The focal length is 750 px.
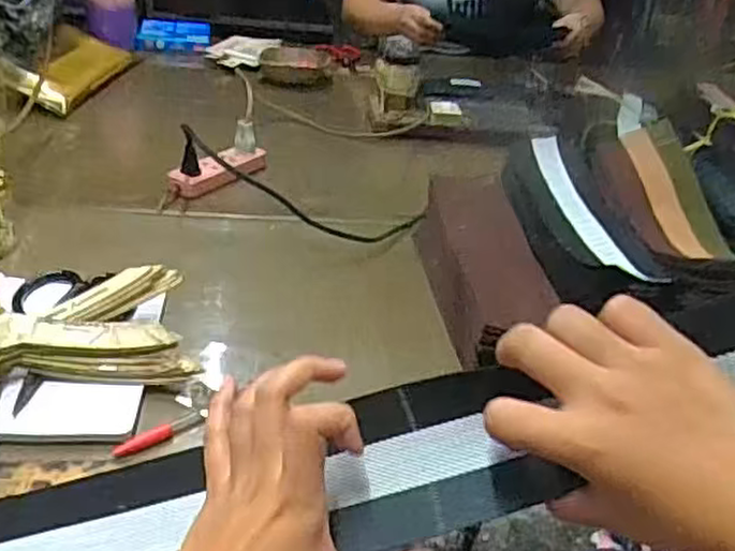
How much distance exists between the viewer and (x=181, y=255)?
77.9cm

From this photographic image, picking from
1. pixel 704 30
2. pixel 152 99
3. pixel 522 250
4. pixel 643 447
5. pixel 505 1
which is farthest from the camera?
pixel 704 30

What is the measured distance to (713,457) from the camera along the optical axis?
280 mm

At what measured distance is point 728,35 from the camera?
2.15 meters

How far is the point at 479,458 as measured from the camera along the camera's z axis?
36.2 centimetres

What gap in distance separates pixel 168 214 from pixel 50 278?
18.5 cm

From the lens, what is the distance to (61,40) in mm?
1353

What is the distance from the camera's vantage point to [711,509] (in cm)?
27.5

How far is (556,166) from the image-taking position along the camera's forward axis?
0.79 m

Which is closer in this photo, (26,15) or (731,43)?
(26,15)

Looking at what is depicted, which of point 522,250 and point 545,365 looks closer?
point 545,365

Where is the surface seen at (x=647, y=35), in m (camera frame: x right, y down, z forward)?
(0.808, -0.692, 2.162)

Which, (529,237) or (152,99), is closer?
(529,237)

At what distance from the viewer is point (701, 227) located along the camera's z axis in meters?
0.72

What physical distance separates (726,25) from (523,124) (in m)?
1.35

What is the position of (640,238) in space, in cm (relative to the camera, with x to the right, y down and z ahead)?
(25.6, -3.5, 70.5)

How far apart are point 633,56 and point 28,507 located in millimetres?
2138

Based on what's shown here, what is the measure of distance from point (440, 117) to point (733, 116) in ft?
1.38

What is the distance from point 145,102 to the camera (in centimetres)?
147.3

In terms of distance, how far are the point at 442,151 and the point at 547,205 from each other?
39.1 cm

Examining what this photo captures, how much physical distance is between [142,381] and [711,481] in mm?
440

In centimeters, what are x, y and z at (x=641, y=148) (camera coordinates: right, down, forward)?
(27.9, -12.9, 76.3)

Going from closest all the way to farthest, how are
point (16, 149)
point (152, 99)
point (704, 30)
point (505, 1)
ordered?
1. point (16, 149)
2. point (152, 99)
3. point (505, 1)
4. point (704, 30)
